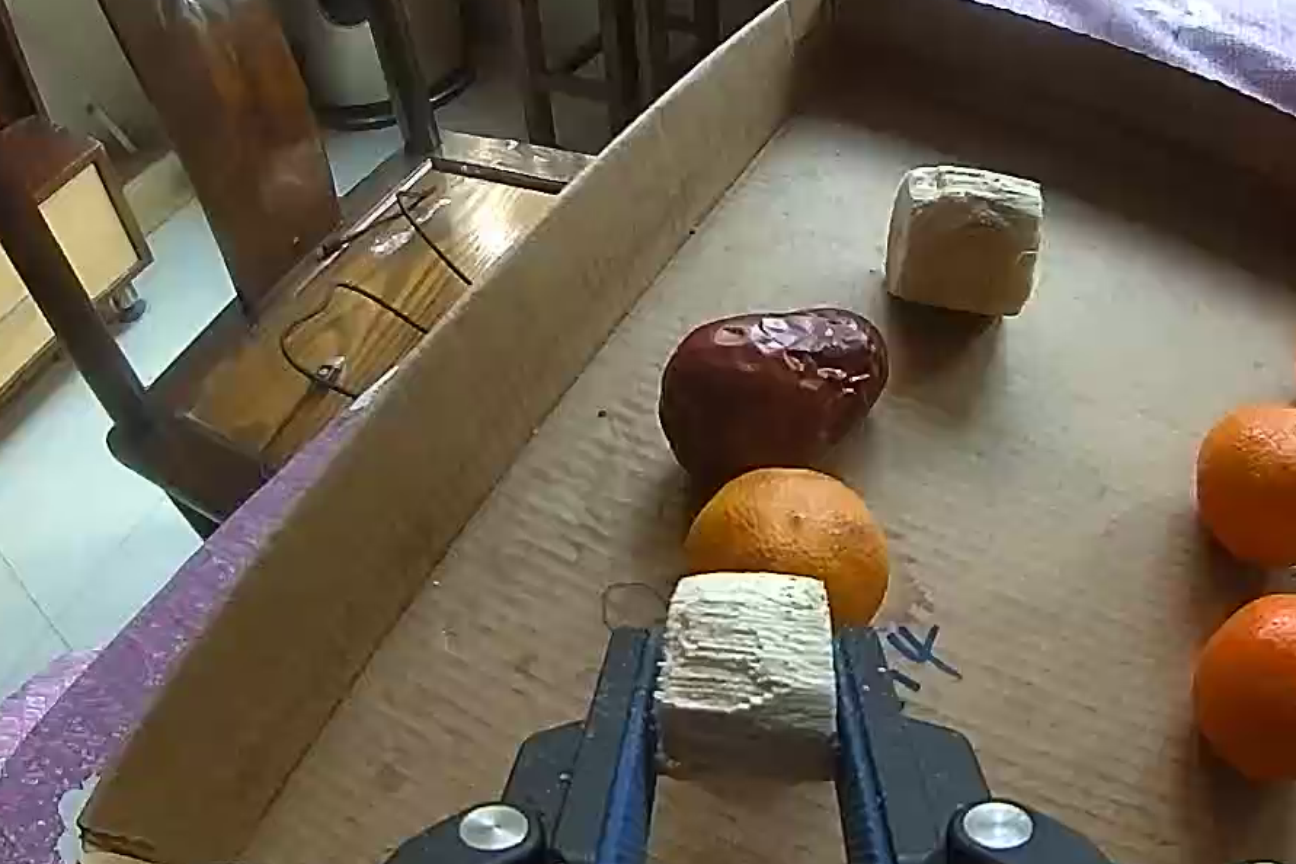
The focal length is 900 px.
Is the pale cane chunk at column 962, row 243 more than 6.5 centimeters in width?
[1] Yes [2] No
[2] No
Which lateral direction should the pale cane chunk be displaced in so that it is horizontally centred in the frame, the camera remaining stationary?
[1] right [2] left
[2] left
